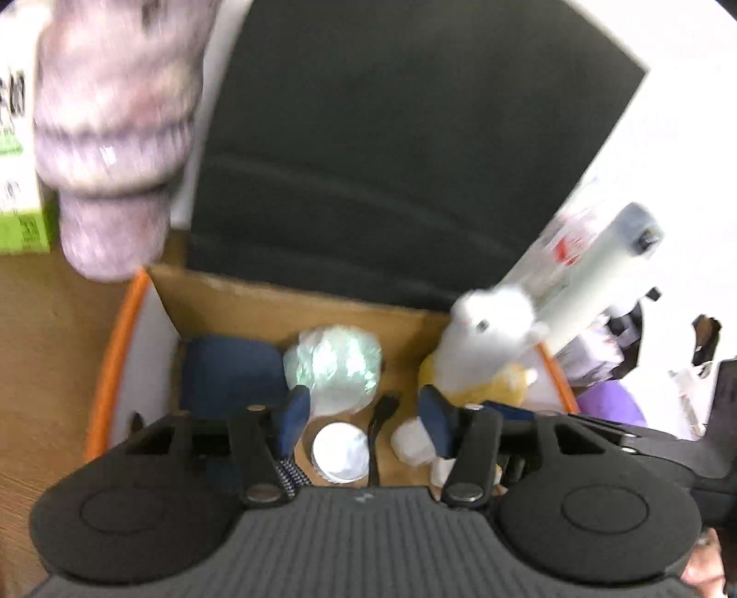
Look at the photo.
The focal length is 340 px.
Input: Does the black utensil at column 384, row 408 or the spot at pixel column 512, row 347 sit farther from the camera? Answer in a sentence.
Output: Out of the black utensil at column 384, row 408 and the spot at pixel column 512, row 347, the one further from the camera is the black utensil at column 384, row 408.
Input: Compute the norm of the vector from the mauve vase at column 115, row 129 to the spot at pixel column 423, row 261. [centimetres] Answer in a sentence.
Output: The direct distance between the mauve vase at column 115, row 129 and the spot at pixel column 423, row 261 works out to 24.1 cm.
Input: What is the Euclidean distance between the dark monitor at column 392, row 138 and the black utensil at column 384, row 408? [centimetres] Answer in a sentence.
Output: The distance from the dark monitor at column 392, row 138 to the black utensil at column 384, row 408 is 18.7 cm.
Input: Estimate the distance that separates the spot at pixel column 135, row 165 and the white round lid at column 341, row 453. [centimetres] Answer in a sentence.
Output: The straight-line distance between the spot at pixel column 135, row 165 and the white round lid at column 341, row 453 is 22.8 cm.
Input: The mauve vase at column 115, row 129 or the crumpled white tissue at column 412, row 442, farther from camera? Answer in a sentence.
Output: Of the mauve vase at column 115, row 129 and the crumpled white tissue at column 412, row 442, the one farther from the camera is the crumpled white tissue.
Input: Is the spot at pixel column 423, row 261 nearer the camera than the cardboard box at column 258, row 304, or is it the reverse? Answer in a sentence.
Output: Out of the spot at pixel column 423, row 261 and the cardboard box at column 258, row 304, closest to the camera is the cardboard box at column 258, row 304.
Input: Measure how far the crumpled white tissue at column 412, row 442 and the yellow-and-white plush alpaca at column 484, row 341 are from each other. [centimetres] Answer in a sentence.
Output: A straight line from the crumpled white tissue at column 412, row 442 to the yellow-and-white plush alpaca at column 484, row 341 would be 9.0 cm long.
Input: From the white bottle at column 599, row 276, how far is the cardboard box at column 258, row 304? [centimetres] Answer in a sentence.
Output: The cardboard box at column 258, row 304 lies at a distance from the white bottle at column 599, row 276 of about 32.2 cm.
